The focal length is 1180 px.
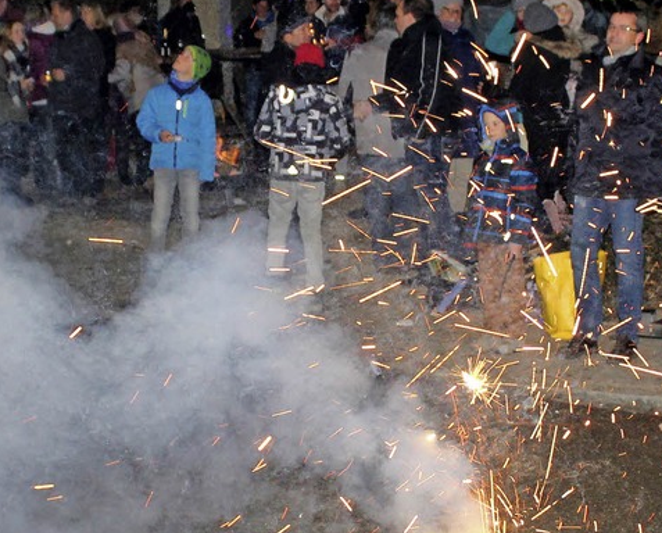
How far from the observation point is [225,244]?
32.4 feet

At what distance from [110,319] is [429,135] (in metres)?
2.62

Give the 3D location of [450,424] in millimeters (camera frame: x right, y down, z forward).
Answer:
(631, 833, 6255)

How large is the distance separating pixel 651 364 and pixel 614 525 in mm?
2296

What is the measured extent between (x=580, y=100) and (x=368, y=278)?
262 cm

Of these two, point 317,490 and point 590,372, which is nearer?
point 317,490

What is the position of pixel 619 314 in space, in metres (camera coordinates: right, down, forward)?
(1.79, 0.30, 7.33)

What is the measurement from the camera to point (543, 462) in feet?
18.6

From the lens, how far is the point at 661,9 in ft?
36.5

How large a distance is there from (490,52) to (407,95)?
1.91 meters

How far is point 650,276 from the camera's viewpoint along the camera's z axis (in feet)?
27.9

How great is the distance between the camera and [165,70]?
45.5ft

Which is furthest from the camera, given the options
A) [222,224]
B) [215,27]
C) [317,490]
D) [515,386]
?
[215,27]

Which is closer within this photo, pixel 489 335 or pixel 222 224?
pixel 489 335

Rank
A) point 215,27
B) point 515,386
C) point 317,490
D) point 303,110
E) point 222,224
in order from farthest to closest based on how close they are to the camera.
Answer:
point 215,27 > point 222,224 > point 303,110 > point 515,386 > point 317,490

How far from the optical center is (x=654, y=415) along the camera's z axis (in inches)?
253

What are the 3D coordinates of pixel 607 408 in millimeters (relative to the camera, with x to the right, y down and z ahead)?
(1534, 790, 6559)

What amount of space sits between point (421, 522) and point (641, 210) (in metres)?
3.04

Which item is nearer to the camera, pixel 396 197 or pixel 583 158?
pixel 583 158

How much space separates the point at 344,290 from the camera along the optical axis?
8.94 meters

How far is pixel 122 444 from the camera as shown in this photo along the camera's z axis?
590 cm

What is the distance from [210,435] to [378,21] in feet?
13.6

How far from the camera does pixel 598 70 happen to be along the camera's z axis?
700 centimetres
